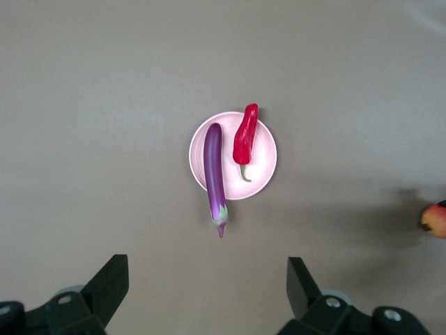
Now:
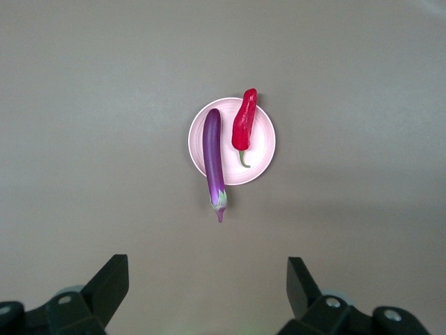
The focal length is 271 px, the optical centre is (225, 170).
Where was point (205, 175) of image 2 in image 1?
[206, 189]
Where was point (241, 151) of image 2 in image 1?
[242, 166]
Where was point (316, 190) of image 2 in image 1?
[318, 205]
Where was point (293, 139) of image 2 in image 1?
[294, 153]
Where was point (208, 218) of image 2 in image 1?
[208, 233]
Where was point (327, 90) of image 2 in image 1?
[329, 104]
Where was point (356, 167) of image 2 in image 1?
[358, 181]
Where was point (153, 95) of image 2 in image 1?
[154, 109]
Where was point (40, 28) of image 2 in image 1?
[42, 42]
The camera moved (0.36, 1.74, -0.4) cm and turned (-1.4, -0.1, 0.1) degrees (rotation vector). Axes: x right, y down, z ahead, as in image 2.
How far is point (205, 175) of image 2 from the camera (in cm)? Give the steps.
Match in image 1: (206, 189)
Lens distortion: small
Corrected for the turn = (206, 189) rotated by (1.4, 0.1, -0.1) degrees = (207, 182)
Shift in y = 182 - 175 = 7 px, too small to triangulate
Estimated depth ~ 64.1 cm
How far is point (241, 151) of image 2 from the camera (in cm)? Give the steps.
Match in image 1: (242, 166)
Lens distortion: small
Corrected for the turn = (242, 166) rotated by (1.4, 0.1, -0.1) degrees = (242, 159)
Shift in y = 159 - 151 = 8 px, too small to triangulate
Estimated depth ~ 63.2 cm
